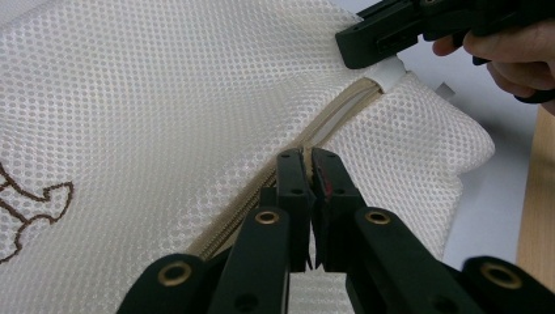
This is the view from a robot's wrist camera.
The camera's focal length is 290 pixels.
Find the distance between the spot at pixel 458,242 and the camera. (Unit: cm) 16.5 cm
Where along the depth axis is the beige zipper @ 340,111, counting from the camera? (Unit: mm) 148 mm
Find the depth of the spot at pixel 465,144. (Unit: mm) 158 mm
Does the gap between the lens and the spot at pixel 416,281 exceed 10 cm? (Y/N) N
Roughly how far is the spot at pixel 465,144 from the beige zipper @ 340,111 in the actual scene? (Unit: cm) 7.5 cm
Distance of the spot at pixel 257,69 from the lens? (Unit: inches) 6.9 in
